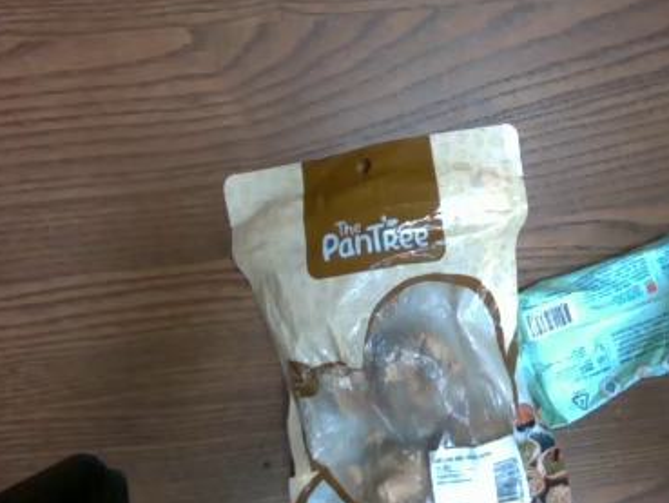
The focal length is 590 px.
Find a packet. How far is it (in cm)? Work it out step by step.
Location: (620, 320)
Edges: (598, 264), (639, 379)
Size in the image = √((639 - 598)² + (379 - 264)²) = 122 px
Actual size ≈ 6.5 cm
Depth = focal length · actual size / size in the image = 590 · 6.5 / 122 = 31.4 cm
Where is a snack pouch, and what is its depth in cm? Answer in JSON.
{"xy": [374, 229], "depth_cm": 29.0}
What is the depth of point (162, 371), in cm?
31.8
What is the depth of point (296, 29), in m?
0.313
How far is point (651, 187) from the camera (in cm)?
34.1
